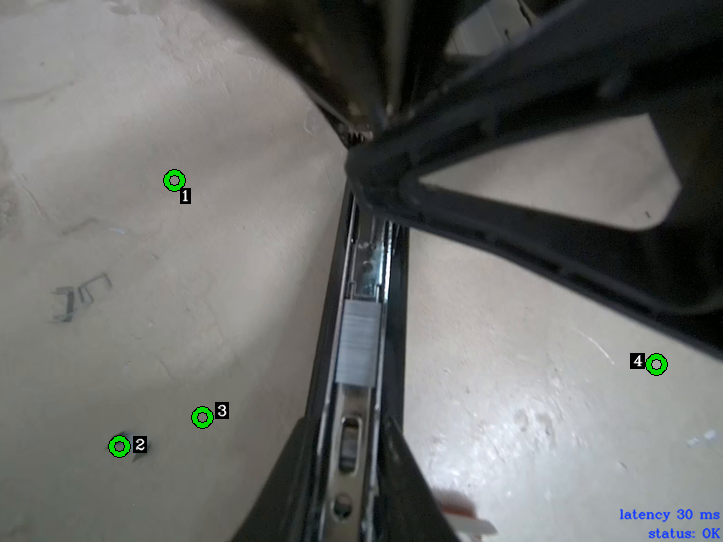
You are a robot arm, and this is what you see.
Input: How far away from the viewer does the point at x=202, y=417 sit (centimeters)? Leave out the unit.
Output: 12.9
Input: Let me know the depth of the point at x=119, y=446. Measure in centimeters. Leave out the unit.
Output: 12.4
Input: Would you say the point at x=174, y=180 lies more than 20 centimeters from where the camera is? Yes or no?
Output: No.
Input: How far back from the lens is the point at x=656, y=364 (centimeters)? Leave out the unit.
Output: 15.3
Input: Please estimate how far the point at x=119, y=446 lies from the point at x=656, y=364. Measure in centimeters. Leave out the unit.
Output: 24.5
